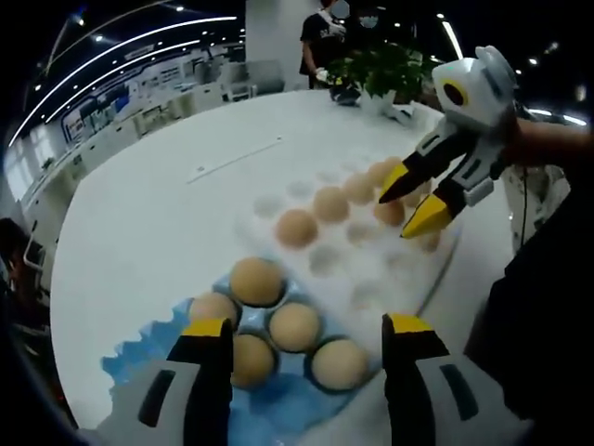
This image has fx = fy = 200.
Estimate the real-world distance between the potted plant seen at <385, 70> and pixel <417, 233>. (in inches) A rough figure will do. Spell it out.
twenty-seven inches
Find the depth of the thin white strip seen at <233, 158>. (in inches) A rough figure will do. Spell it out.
fifteen inches
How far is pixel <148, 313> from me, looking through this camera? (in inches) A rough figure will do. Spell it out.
six inches
